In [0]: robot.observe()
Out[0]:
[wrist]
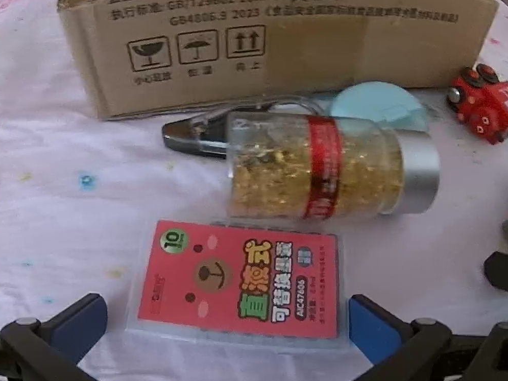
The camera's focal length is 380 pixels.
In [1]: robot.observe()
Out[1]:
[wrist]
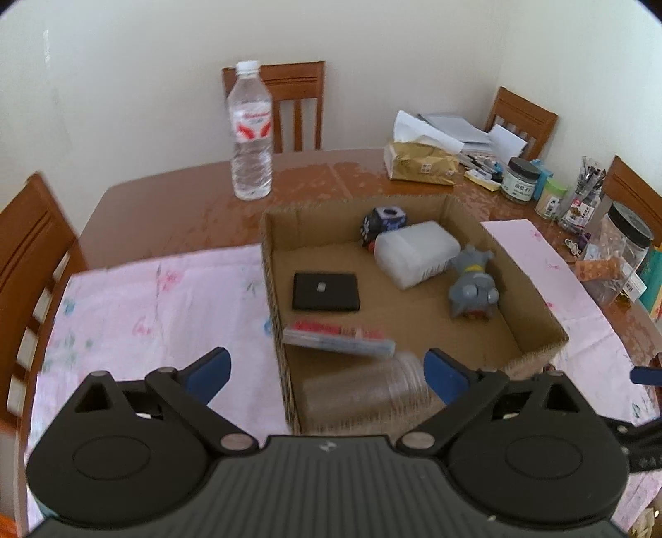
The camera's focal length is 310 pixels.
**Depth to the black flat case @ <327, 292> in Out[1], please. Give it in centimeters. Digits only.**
31.1

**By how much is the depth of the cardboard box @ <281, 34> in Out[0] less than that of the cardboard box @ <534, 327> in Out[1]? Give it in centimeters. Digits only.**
8.2

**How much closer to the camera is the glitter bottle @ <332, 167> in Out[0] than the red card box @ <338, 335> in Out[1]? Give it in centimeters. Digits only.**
12.4

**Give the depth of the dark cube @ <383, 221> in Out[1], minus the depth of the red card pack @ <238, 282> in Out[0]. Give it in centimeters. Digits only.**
19.9

